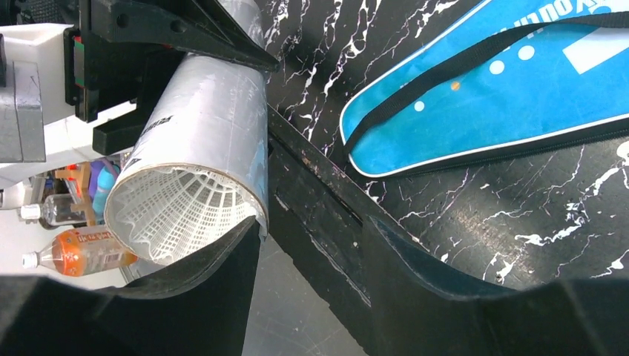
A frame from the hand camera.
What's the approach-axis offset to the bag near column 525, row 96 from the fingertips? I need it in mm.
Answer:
The bag near column 525, row 96: 157 mm.
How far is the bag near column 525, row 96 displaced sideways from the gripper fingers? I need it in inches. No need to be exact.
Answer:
7 in right, roughly.
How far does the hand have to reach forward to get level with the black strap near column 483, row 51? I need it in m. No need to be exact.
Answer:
0.20 m ahead.
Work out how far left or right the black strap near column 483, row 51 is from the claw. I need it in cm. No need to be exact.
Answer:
16 cm right to line up with the black strap near column 483, row 51.
